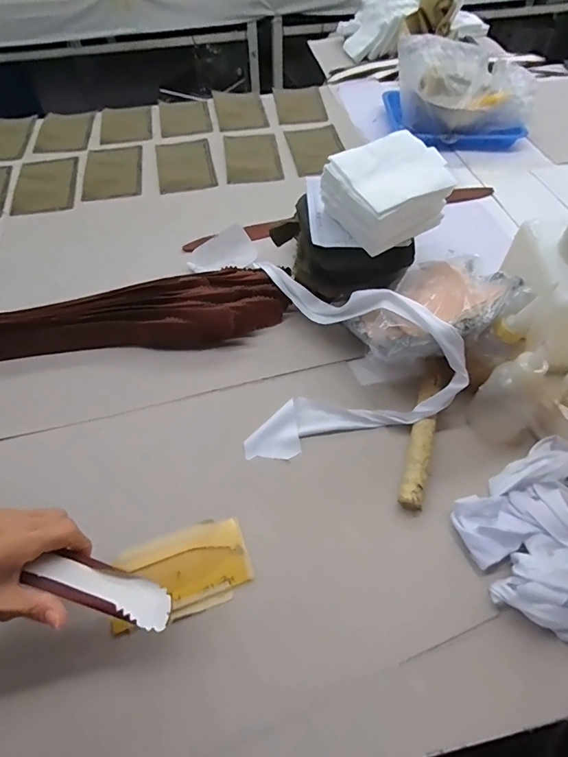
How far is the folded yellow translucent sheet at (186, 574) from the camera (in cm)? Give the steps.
Edges: (114, 565), (237, 522)
Physical size ≈ 13.4 cm
Apparent size = √((237 − 114)² + (565 − 522)²) = 130 px
Focal length ≈ 420 px
Depth = focal length × physical size / apparent size = 420 × 13.4 / 130 = 43.3 cm
